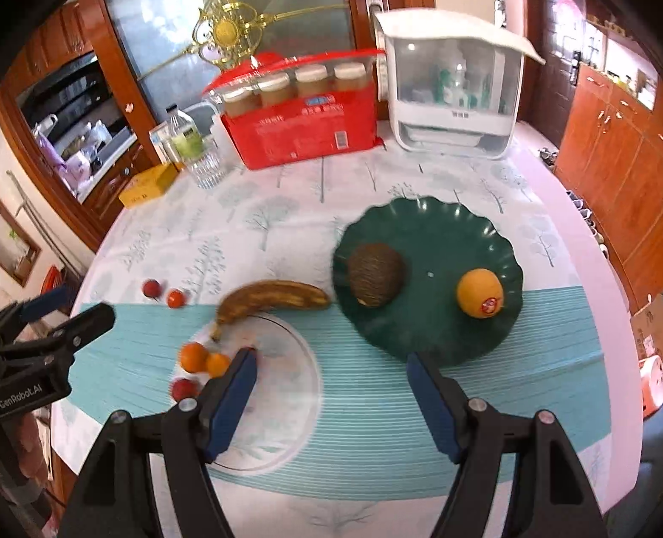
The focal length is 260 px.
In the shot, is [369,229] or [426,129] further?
[426,129]

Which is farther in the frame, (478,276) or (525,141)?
(525,141)

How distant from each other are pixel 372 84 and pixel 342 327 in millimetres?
425

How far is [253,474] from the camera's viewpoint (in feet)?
0.674

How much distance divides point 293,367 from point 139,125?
2.713 feet

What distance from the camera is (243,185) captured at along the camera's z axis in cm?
49.7

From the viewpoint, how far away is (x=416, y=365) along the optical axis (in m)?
0.099

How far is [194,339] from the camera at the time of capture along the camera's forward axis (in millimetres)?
312

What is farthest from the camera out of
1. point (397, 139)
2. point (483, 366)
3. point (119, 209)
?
point (119, 209)

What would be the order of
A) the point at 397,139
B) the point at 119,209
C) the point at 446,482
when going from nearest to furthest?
the point at 446,482
the point at 397,139
the point at 119,209

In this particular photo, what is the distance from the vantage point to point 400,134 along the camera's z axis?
452mm

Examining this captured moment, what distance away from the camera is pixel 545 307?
25.5cm

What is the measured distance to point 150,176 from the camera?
56.0cm

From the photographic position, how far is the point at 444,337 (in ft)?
0.827

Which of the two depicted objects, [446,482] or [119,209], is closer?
[446,482]

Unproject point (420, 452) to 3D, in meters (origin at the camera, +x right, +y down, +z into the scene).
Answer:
(0.089, 0.181, 0.200)

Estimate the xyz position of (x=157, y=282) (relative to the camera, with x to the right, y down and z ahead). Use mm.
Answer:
(-289, 19, 362)

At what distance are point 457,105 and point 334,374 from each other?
1.569 feet

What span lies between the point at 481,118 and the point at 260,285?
468 mm

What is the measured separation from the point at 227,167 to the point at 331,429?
581 millimetres

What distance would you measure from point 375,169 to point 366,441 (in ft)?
1.417

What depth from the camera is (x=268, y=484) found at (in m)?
0.198

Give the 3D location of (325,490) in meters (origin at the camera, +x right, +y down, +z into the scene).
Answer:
(-0.007, 0.221, 0.190)
